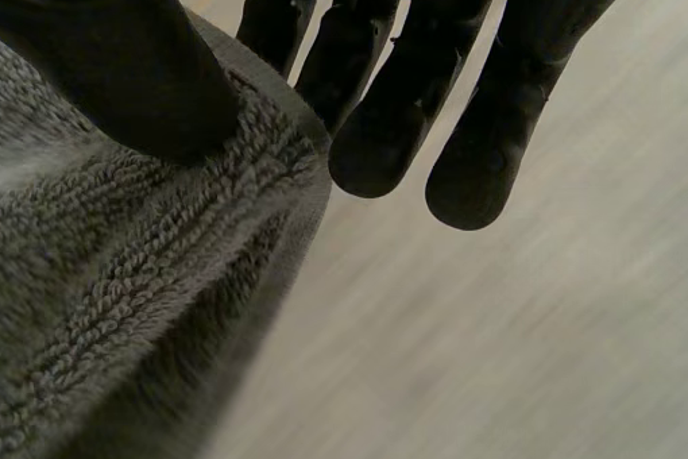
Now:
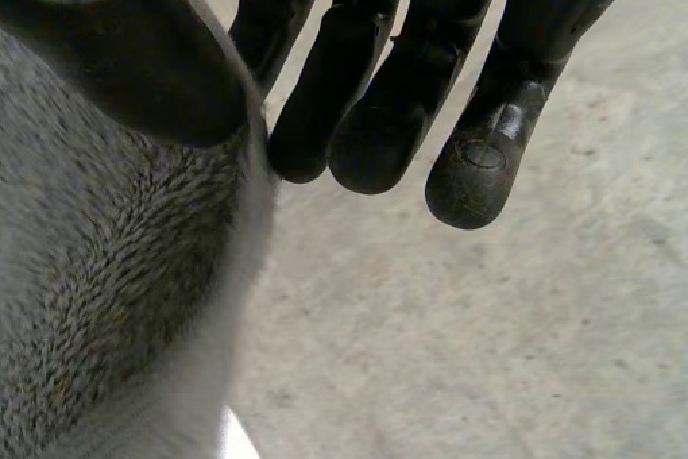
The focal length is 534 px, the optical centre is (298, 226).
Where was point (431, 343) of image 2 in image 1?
out of view
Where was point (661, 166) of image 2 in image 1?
[609, 225]
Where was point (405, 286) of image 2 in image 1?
[359, 436]
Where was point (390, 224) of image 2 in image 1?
[322, 357]
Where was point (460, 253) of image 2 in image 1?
[417, 375]
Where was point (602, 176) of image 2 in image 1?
[551, 248]
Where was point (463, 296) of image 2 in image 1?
[436, 431]
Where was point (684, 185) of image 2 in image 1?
[641, 240]
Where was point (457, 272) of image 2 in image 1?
[420, 400]
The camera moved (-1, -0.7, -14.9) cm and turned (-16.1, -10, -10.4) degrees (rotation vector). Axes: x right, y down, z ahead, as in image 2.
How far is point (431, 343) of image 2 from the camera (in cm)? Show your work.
In image 1: out of view, so can't triangulate
Estimated depth ≈ 66.9 cm
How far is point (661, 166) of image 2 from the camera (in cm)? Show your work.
In image 1: (609, 225)
Lens distortion: small
Corrected for the turn = (609, 225) rotated by (16.1, 10, 10.4) degrees = (769, 137)
Shift in x = 769 - 661 = 108 px
Pixels from centre = 769 - 298 = 471 px
Depth = (focal length * move right - pixels from centre * move ahead) / shift = (534 * (-1) - 471 * (-14.9)) / 108 = (-534 - (-7017.9)) / 108 = 6483.9 / 108 = 60.0 cm
